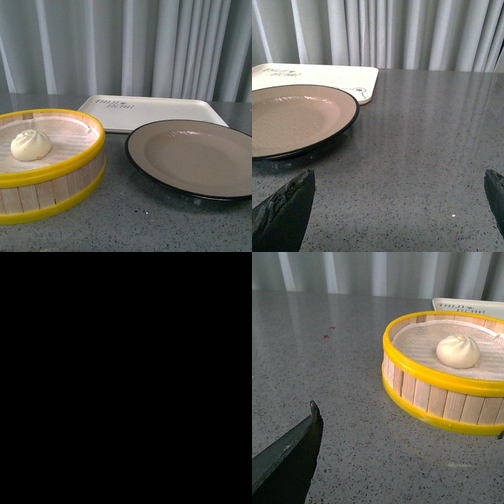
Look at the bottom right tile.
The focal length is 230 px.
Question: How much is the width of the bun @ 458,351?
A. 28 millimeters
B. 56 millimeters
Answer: B

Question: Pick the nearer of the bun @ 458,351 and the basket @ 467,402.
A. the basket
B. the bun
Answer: A

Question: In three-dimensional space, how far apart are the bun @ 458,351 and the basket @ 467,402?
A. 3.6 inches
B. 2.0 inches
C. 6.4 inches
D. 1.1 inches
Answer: A

